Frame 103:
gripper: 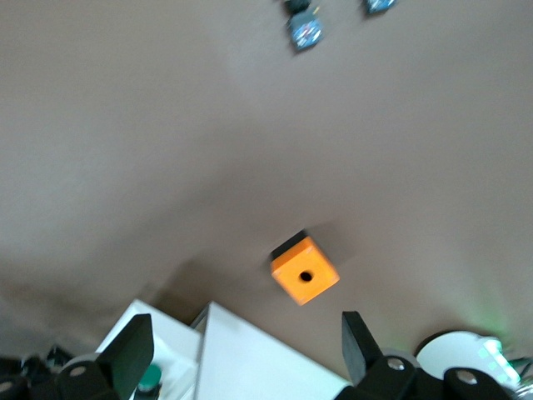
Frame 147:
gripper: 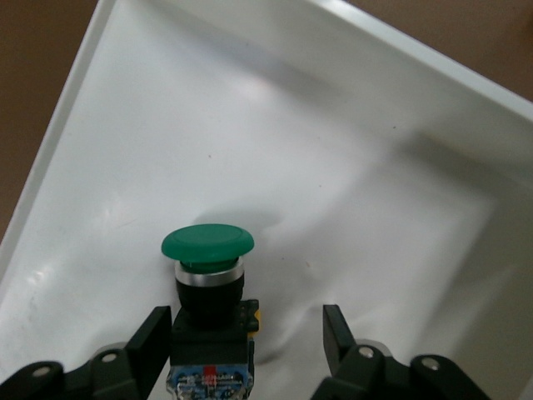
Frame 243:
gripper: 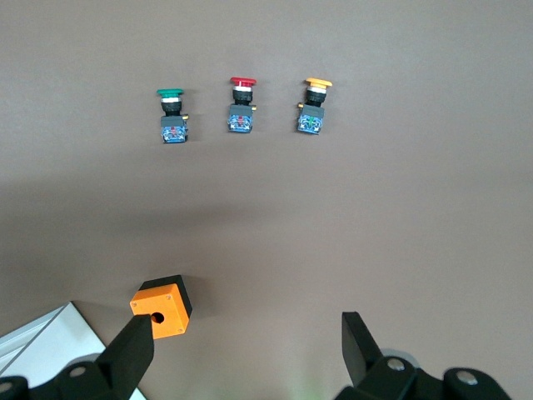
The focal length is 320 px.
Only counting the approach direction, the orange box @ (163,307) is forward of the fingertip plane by thirty-four centimetres.
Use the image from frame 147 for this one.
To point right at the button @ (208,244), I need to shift two centimetres left and four centimetres up.
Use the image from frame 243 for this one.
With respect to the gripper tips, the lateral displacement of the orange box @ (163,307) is sixteen centimetres left.
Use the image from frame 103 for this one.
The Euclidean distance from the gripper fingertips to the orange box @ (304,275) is thirty-five centimetres.
